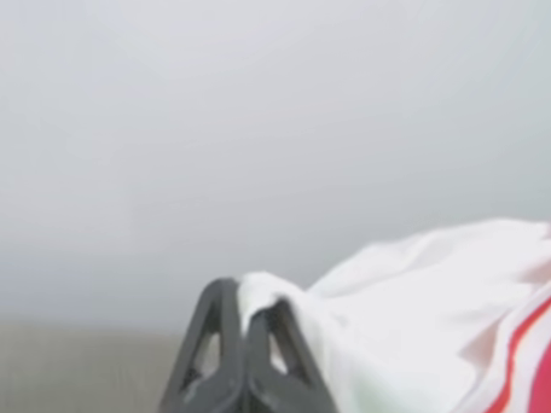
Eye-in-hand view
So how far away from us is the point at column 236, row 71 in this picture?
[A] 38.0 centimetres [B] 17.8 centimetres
A
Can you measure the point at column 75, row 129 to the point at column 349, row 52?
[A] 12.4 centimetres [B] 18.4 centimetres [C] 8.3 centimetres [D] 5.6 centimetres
B
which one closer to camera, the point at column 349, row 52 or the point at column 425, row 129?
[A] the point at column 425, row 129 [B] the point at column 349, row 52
B
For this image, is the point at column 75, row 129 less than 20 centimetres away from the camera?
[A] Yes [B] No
B
